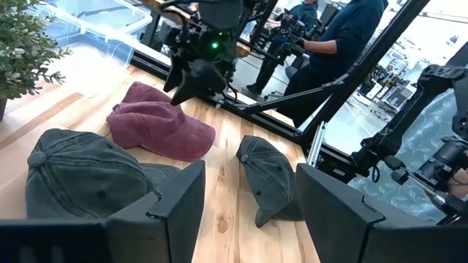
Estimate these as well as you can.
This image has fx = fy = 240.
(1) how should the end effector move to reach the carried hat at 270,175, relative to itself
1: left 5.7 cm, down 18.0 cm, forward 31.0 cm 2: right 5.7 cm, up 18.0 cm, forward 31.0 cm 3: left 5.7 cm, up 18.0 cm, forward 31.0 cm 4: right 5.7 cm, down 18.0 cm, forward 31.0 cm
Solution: 4
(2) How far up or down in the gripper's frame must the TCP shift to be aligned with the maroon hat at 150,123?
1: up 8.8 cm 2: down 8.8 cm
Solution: 2
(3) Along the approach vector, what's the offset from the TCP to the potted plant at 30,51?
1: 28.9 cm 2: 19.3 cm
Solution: 2
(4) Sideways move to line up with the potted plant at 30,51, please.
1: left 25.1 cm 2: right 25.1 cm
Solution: 1
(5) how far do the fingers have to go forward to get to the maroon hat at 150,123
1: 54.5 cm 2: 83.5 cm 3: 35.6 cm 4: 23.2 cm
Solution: 3
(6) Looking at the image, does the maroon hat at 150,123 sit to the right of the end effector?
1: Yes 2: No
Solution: 2
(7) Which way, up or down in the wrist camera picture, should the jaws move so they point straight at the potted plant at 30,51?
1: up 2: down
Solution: 1
